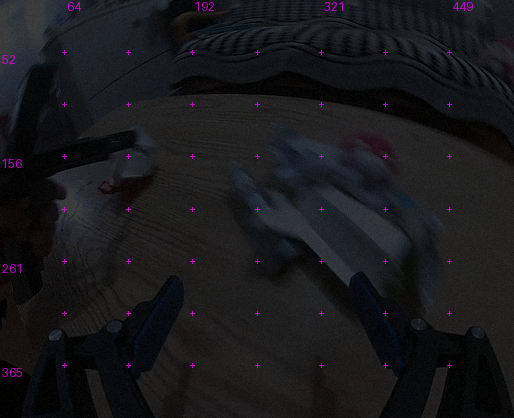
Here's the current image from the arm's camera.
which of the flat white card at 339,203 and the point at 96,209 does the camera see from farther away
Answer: Farther: the point at 96,209
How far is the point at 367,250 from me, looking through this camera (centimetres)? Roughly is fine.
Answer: Estimated at 15 centimeters.
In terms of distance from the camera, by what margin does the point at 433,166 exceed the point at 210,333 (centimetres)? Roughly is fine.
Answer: by 7 centimeters
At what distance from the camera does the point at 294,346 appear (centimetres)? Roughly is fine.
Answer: Maybe 14 centimeters.
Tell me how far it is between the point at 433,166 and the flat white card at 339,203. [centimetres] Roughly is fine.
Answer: I'd say 17 centimeters.
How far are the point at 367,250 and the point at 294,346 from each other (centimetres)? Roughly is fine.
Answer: My estimate is 9 centimeters.
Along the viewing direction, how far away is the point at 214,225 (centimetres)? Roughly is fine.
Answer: Its depth is about 22 centimeters.
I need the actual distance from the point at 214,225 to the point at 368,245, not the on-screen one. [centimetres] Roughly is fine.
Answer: Just about 14 centimeters.
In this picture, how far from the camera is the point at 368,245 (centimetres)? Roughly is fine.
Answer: Roughly 15 centimeters from the viewpoint.
